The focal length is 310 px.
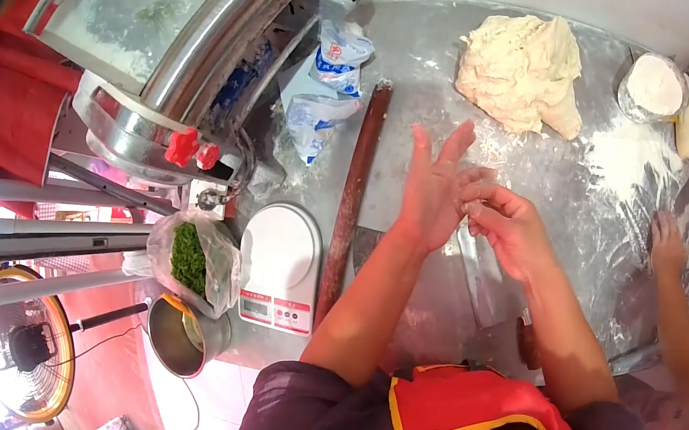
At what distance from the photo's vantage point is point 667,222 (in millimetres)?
362

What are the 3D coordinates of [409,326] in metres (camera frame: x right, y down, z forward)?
(0.106, 0.190, 0.496)

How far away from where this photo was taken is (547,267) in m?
0.274

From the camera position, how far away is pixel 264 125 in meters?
0.585

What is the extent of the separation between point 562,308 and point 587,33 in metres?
0.624

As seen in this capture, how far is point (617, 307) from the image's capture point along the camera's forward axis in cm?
40.8

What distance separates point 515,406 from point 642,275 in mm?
508

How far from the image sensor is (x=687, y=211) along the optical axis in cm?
37.1

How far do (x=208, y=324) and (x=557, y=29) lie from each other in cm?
80.3

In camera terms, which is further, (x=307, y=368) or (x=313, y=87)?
(x=313, y=87)

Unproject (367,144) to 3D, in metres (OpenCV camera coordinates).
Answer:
(0.035, -0.116, 0.505)

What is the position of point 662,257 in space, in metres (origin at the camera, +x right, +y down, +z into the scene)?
(0.571, 0.063, 0.342)

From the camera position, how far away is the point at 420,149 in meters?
0.296

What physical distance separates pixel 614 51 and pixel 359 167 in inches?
25.33

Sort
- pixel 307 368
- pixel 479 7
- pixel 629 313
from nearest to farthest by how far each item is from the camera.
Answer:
pixel 307 368, pixel 629 313, pixel 479 7

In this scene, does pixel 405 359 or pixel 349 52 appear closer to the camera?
pixel 349 52

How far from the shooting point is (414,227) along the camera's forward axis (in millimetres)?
307

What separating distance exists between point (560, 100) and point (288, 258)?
526 mm

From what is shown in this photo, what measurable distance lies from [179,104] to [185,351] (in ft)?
1.708

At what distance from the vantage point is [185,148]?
0.844ft

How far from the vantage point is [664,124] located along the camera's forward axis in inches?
15.49

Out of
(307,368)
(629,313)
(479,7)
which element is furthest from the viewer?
(479,7)
